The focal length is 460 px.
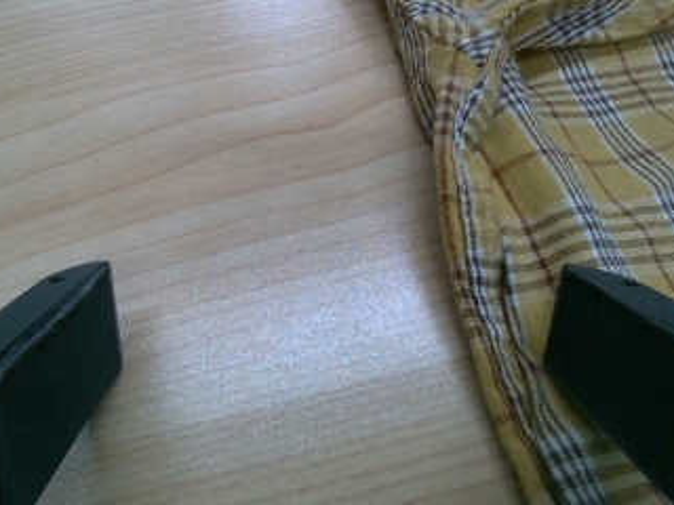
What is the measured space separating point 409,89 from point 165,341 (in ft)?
0.324

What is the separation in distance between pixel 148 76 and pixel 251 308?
0.266ft

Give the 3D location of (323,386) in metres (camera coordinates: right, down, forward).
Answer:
(-0.003, 0.028, 0.095)

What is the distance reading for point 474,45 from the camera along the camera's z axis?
12.0 centimetres

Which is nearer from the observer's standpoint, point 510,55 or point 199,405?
point 199,405

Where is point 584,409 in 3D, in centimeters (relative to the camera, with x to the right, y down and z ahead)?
(4.4, 2.8, 8.6)

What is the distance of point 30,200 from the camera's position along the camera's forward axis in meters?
0.109

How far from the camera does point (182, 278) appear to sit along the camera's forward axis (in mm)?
103

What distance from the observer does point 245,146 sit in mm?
123

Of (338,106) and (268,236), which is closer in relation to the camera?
(268,236)

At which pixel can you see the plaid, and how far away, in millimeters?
(584,158), 128 millimeters

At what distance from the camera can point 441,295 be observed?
10.8 cm

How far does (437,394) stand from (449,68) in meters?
0.080

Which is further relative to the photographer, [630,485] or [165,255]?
[165,255]

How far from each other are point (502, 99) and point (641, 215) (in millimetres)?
45

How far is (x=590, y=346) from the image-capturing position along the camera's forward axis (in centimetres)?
8.0

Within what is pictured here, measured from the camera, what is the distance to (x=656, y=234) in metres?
0.120

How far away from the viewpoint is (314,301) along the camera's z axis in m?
0.104
